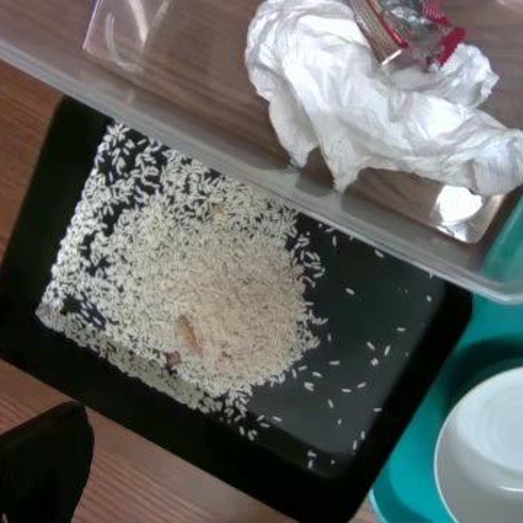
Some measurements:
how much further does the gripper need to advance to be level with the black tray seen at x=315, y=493 Roughly 5.9 in.
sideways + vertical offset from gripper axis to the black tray 0.1 in to the left and 8.4 in down.
